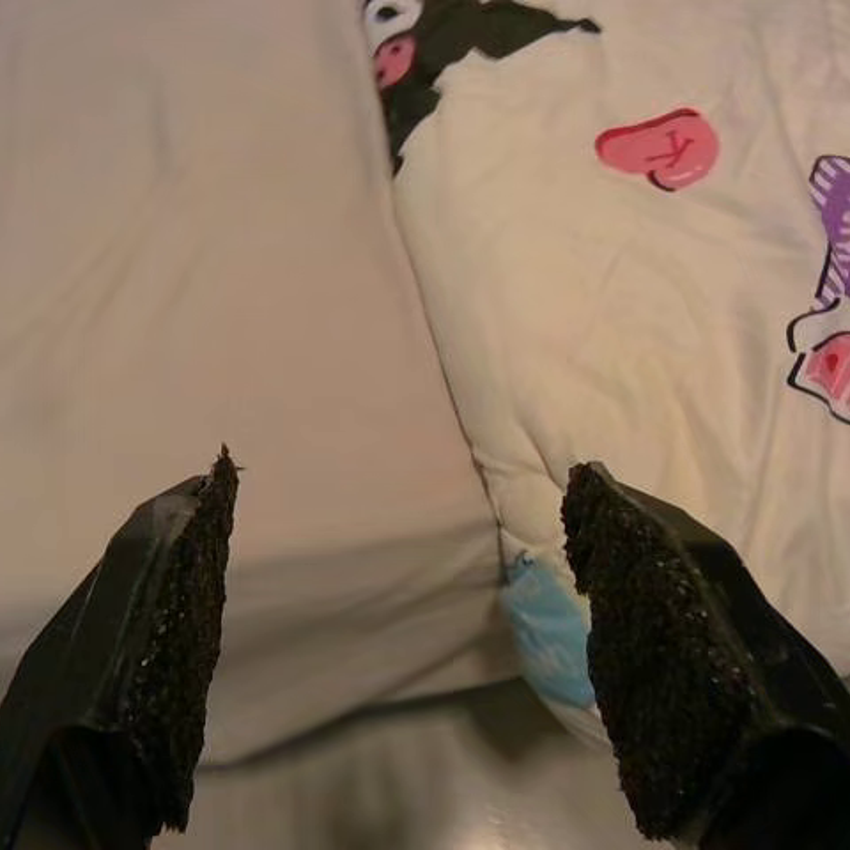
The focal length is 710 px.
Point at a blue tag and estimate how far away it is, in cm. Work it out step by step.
Pixel: (546, 618)
Endpoints: (525, 555), (572, 706)
Size in pixels = √((572 − 525)² + (706 − 555)²) = 158 px
True size ≈ 7.8 cm
Depth = focal length × true size / size in pixels = 710 × 7.8 / 158 = 35.1 cm
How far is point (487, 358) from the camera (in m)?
0.395
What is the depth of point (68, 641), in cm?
7.4
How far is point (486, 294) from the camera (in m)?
0.414
